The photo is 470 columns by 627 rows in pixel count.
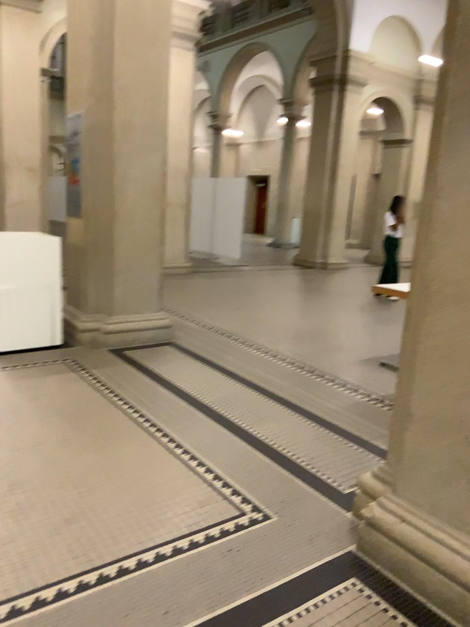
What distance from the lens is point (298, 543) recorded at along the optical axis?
7.29 ft

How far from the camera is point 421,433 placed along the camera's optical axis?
78.8 inches

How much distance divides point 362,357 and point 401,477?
109 inches

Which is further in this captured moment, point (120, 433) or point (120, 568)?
point (120, 433)

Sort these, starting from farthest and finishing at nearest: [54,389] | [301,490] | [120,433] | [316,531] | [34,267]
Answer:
1. [34,267]
2. [54,389]
3. [120,433]
4. [301,490]
5. [316,531]

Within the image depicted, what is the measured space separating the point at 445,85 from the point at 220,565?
1.99 meters

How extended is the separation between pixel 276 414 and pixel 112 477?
132cm

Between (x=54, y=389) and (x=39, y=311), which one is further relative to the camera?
(x=39, y=311)

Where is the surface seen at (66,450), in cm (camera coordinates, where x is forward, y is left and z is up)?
(289, 94, -77)

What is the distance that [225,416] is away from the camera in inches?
137

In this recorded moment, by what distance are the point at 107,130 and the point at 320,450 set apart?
335 centimetres

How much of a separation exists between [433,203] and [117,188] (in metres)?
3.38

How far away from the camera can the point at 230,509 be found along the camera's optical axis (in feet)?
8.02

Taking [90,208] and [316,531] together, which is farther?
[90,208]

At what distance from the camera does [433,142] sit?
1.96m

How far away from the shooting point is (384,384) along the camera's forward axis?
14.2 ft

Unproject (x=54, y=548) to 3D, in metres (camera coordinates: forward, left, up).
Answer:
(2.10, 0.73, -0.95)

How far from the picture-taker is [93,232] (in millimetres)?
4973

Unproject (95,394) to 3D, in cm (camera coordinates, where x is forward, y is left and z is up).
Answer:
(372, 100, -59)

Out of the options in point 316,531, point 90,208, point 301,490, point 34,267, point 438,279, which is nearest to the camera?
point 438,279

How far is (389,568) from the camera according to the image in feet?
6.77

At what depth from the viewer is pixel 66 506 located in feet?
7.80

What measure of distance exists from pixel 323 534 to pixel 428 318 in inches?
42.1
